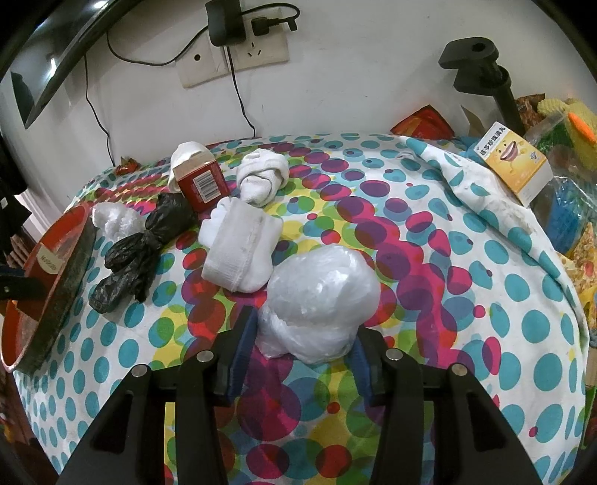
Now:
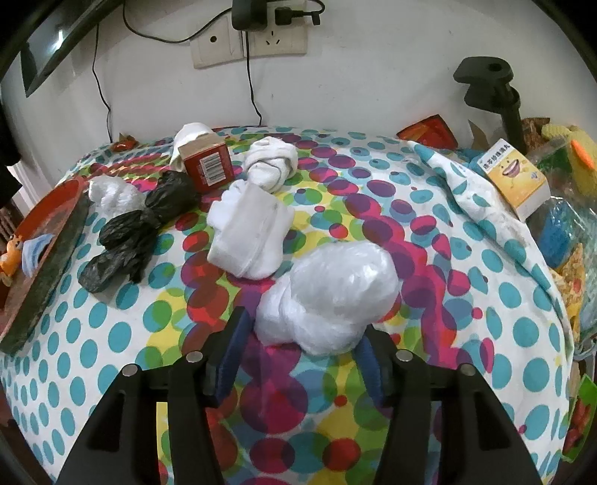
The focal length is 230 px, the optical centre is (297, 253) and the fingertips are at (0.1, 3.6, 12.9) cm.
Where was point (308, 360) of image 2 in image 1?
[308, 368]
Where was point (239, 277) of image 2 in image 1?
[234, 292]
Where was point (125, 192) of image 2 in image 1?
[126, 217]
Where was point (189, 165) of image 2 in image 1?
[183, 186]
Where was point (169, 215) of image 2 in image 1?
[169, 235]
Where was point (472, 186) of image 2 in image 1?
[469, 175]
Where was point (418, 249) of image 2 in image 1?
[413, 247]
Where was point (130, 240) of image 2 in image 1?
[133, 262]
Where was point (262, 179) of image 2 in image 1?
[253, 192]
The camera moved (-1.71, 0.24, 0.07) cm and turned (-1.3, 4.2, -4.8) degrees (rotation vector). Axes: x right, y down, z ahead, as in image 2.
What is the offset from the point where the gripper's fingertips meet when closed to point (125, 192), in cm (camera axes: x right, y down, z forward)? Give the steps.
In image 1: (126, 217)
Lens distortion: noticeable, but triangulation still works here
With the camera's turn undone = (126, 217) rotated by (1.3, -4.2, 4.8) degrees = (102, 193)
Shift in x = 102 - 125 = -23 px
Pixels from centre = 102 - 297 = -195 px
Depth = (focal length · move right - pixels from centre · move ahead) / shift = (230 · (-1.71) - (-195) · 0.07) / (-23) = (-393.3 - (-13.65)) / (-23) = -379.65 / (-23) = 16.5 cm
Right of the camera ≈ -16.1 cm
Down from the camera ≈ -5.7 cm
From the fingertips = (right, down, depth) - fingertips = (-16.1, -5.7, 16.5) - (0.1, 3.6, 12.9) = (-16.2, -9.3, 3.6) cm
Would closing now pinch that exact spot? no
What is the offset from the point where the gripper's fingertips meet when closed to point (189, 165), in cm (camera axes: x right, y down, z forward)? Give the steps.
In image 1: (183, 186)
Lens distortion: noticeable, but triangulation still works here
With the camera's turn undone = (183, 186) rotated by (1.3, -4.2, 4.8) degrees = (167, 167)
Shift in x = 167 - 189 = -22 px
Pixels from centre = 167 - 297 = -130 px
Depth = (focal length · move right - pixels from centre · move ahead) / shift = (230 · (-1.71) - (-130) · 0.07) / (-22) = (-393.3 - (-9.1)) / (-22) = -384.2 / (-22) = 17.5 cm
Right of the camera ≈ -9.5 cm
Down from the camera ≈ -7.6 cm
From the fingertips = (right, down, depth) - fingertips = (-9.5, -7.6, 17.5) - (0.1, 3.6, 12.9) = (-9.6, -11.2, 4.6) cm
Would closing now pinch that exact spot? no
